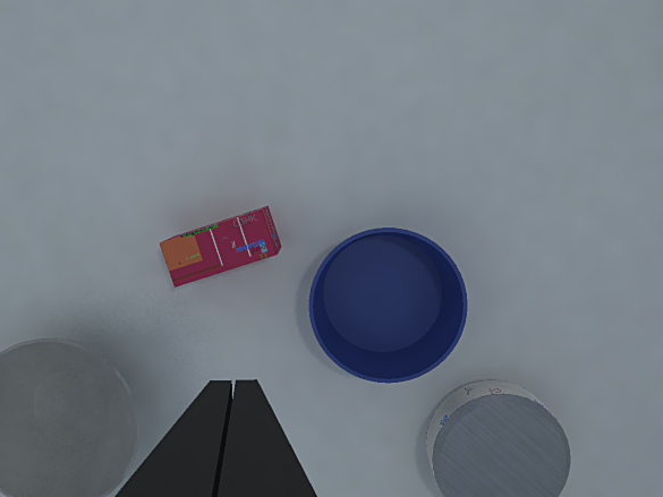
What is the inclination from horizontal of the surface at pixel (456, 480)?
0°
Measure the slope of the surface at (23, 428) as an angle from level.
41°
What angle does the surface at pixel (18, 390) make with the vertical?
48°
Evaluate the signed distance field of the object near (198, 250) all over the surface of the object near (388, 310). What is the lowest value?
1 inch
